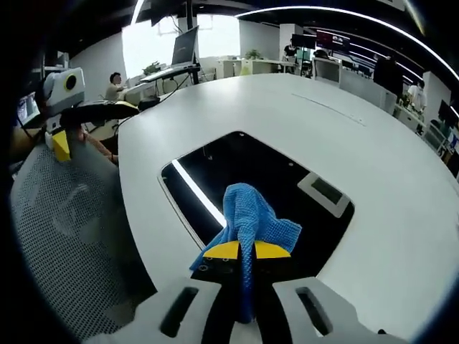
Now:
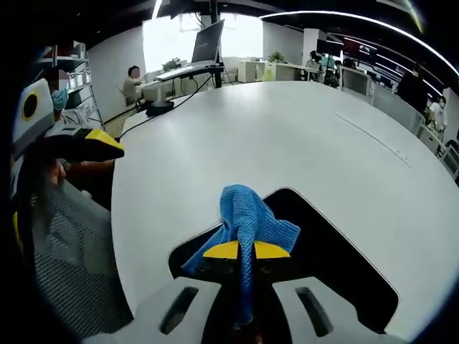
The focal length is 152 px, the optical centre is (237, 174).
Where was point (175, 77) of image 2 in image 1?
[157, 78]
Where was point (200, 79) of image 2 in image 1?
[179, 79]
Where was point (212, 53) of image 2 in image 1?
[190, 55]
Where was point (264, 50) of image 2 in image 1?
[241, 48]
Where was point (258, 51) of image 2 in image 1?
[235, 49]
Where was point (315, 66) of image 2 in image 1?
[291, 60]
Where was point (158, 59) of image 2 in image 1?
[139, 65]
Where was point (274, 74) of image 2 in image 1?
[251, 71]
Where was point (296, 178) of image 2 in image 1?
[246, 128]
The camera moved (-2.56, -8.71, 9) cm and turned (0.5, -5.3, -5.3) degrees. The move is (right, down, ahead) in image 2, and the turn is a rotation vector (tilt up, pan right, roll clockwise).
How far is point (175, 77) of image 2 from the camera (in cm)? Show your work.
Match in image 1: (157, 78)
Lens distortion: too large to triangulate
Depth by eye ~ 50.4 cm
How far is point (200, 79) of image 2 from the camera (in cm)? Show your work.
Match in image 1: (179, 79)
Lens distortion: too large to triangulate
Depth by eye ~ 229.9 cm
